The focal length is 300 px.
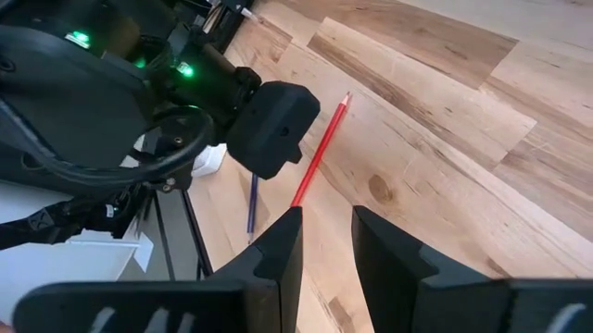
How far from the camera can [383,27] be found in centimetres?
31.8

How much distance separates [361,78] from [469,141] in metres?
0.135

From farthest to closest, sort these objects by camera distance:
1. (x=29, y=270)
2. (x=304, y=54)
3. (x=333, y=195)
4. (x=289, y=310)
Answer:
(x=29, y=270)
(x=304, y=54)
(x=333, y=195)
(x=289, y=310)

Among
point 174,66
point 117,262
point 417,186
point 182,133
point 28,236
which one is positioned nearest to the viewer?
point 174,66

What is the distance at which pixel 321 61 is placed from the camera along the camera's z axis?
0.374 m

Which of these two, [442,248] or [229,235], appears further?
[229,235]

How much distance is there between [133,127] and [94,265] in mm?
3405

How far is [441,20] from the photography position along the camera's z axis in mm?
271

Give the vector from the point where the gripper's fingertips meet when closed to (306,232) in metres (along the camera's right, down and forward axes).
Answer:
(-0.006, 0.051, 0.210)

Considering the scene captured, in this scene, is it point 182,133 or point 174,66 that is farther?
point 182,133

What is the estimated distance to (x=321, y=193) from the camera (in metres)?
0.318

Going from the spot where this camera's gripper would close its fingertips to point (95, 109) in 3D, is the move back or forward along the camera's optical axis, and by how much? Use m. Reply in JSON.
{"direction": "forward", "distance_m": 0.029}

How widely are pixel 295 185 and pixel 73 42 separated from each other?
256 millimetres

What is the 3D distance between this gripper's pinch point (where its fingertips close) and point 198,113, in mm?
116

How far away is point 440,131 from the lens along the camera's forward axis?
24.6cm

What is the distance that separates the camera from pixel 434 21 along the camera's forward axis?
27.6 centimetres

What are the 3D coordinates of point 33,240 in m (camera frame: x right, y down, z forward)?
(-0.562, 0.154, 0.624)

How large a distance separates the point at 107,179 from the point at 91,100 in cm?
3.9

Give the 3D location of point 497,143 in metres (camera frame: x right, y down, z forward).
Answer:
(0.140, -0.017, 0.214)

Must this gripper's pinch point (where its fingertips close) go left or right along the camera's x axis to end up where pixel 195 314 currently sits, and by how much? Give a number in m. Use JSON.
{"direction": "left", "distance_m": 0.023}

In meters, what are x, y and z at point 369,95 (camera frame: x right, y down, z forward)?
(0.068, -0.073, 0.307)

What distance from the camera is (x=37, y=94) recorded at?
12.7 cm

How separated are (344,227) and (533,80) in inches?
7.36

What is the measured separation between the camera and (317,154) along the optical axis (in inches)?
13.09

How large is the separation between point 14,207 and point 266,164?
3131mm

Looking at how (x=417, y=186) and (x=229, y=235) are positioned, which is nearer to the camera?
(x=417, y=186)

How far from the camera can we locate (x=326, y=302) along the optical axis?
0.279 metres
